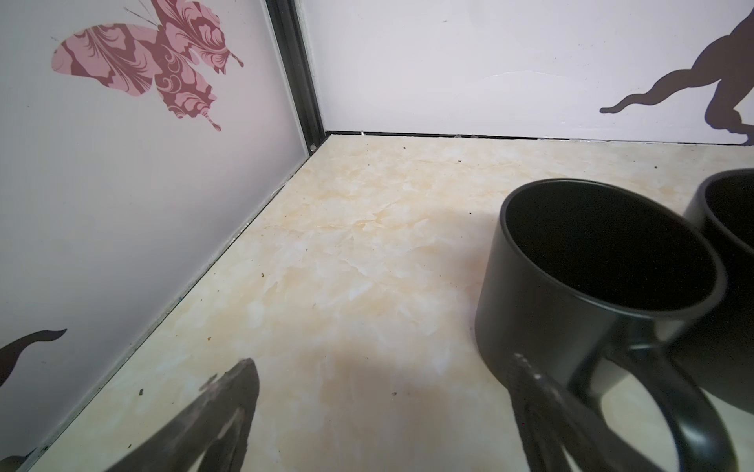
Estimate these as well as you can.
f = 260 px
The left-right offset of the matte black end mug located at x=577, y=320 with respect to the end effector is 3 inches right.
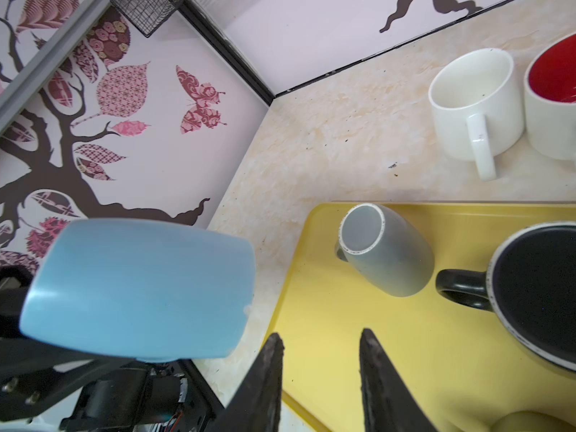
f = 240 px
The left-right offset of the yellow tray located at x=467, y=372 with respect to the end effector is 5 inches right.
